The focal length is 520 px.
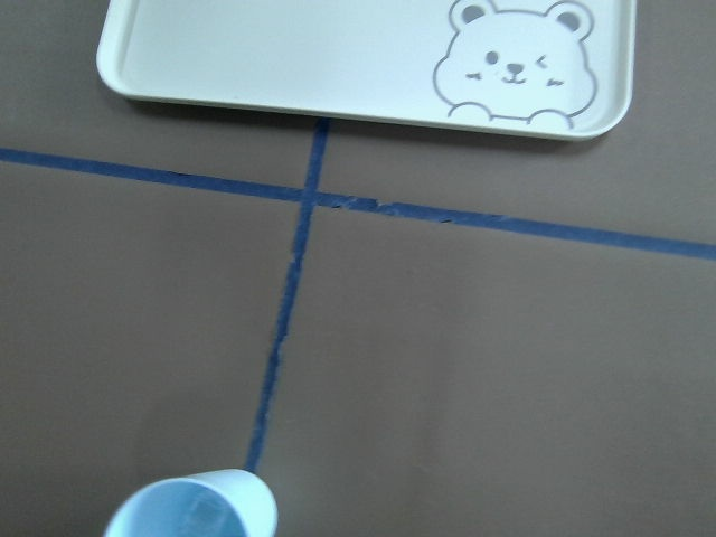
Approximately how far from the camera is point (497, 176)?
0.355 meters

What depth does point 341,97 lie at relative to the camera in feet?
1.221

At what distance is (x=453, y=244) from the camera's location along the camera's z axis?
0.349m

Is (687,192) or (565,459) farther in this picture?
(687,192)

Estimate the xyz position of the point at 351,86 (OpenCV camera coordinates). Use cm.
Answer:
(-0.5, -13.0, 37.4)

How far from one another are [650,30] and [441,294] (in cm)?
24.2

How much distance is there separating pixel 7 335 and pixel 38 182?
0.365 feet

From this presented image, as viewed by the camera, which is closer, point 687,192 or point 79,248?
point 687,192

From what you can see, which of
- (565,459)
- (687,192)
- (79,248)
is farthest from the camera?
(79,248)

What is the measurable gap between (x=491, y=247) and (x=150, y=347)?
0.240 meters

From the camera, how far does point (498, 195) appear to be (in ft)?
1.156

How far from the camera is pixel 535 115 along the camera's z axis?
14.15 inches

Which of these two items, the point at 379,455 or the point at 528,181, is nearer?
the point at 379,455

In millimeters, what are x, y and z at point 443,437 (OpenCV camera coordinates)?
(53, 108, 327)

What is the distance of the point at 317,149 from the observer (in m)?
0.368

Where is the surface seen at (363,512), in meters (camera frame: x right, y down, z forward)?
(0.002, 0.153, 0.322)

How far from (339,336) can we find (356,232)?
7.2cm

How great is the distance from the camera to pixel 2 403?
0.351 m

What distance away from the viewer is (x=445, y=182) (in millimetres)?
357

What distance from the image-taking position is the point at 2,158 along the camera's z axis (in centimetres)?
38.4

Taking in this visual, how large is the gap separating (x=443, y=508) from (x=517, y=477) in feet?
0.163

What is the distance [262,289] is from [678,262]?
0.275 metres

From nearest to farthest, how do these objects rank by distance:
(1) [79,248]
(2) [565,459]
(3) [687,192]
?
(2) [565,459]
(3) [687,192]
(1) [79,248]
